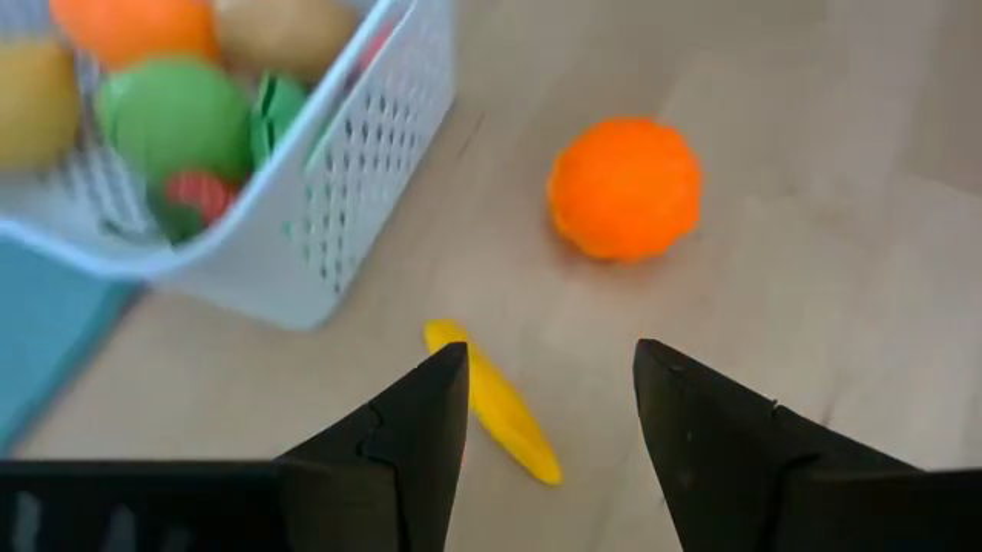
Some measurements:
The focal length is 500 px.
**Question:** For someone standing across from the camera and looking straight back at it, is the tan potato at (281,36) to the right or left of the orange at (625,178)?
1) left 2) right
**Answer:** 2)

**Question:** Measuring how far the tan potato at (281,36) is from the orange at (625,178), with the tape's end hooked on the tan potato at (281,36), which way does the tape run across the photo: right or left?
1) right 2) left
**Answer:** 1)

**Question:** Would at least one of these be false in the camera view: 'the yellow pear at (39,89) is left of the gripper', 'the gripper is right of the yellow pear at (39,89)'?
1) yes 2) no
**Answer:** 2)

